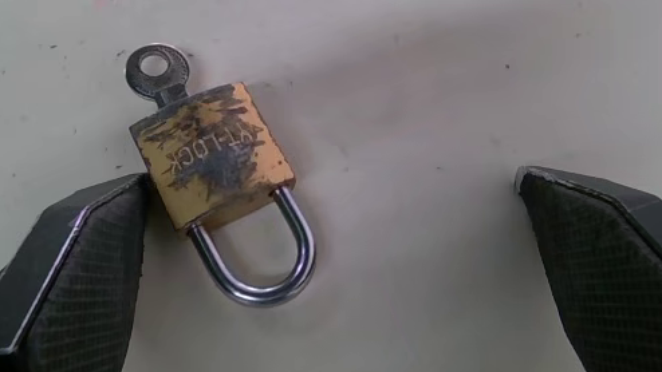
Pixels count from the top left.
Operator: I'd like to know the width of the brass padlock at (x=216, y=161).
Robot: 0.9 in.
